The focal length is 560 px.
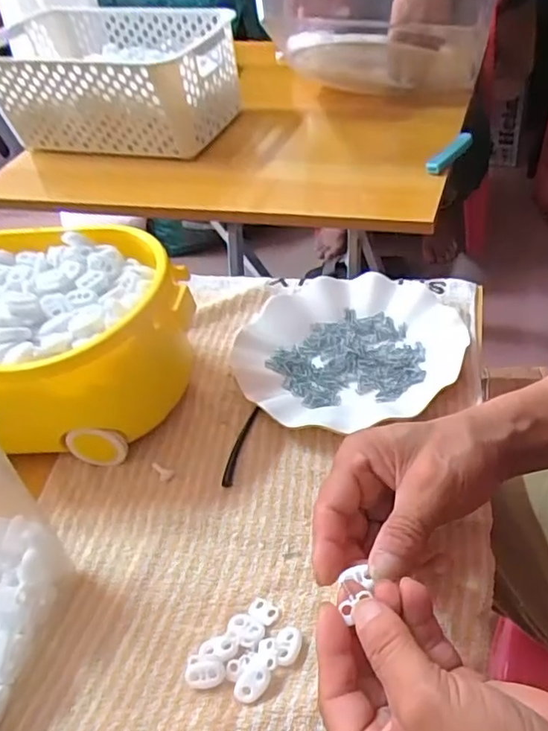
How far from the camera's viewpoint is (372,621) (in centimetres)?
23.3

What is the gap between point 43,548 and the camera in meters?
0.35

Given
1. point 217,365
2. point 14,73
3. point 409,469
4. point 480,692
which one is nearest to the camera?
point 480,692

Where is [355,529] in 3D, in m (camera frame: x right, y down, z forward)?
(0.048, 0.096, 0.306)

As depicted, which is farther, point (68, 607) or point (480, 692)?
point (68, 607)

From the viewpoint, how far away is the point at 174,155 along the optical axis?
859 millimetres

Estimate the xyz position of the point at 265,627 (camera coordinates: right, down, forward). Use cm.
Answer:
(-0.4, 15.9, 32.0)

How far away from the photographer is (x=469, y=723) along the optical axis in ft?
0.58

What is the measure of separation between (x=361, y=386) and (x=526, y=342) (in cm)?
89.9

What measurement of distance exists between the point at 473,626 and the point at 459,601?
0.02 m

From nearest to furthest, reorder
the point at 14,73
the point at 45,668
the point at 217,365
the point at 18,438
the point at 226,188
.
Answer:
the point at 45,668, the point at 18,438, the point at 217,365, the point at 226,188, the point at 14,73

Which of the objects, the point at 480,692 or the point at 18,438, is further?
the point at 18,438

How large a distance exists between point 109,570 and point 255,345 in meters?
0.21

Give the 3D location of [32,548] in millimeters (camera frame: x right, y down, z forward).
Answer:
(-133, 111, 345)

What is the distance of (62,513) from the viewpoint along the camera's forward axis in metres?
0.43

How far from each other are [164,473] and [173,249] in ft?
3.97

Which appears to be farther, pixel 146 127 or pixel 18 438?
pixel 146 127

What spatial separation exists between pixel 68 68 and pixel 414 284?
53.2 centimetres

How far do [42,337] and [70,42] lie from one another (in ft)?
2.32

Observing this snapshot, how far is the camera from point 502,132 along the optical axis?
5.695 feet

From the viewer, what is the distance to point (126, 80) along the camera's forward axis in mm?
799

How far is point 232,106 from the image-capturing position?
92.0 centimetres

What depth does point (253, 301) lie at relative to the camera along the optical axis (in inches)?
22.80
